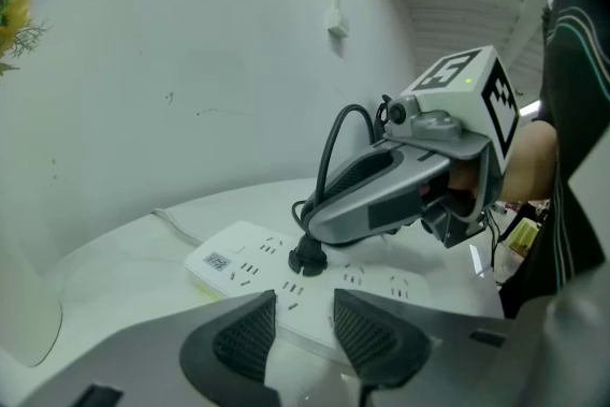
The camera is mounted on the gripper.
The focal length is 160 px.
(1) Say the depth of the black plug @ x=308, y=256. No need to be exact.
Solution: 11 cm
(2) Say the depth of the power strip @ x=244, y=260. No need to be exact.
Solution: 11 cm
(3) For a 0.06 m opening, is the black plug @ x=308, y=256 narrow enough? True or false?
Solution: True
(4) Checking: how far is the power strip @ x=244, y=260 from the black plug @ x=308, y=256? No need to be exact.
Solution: 5 cm
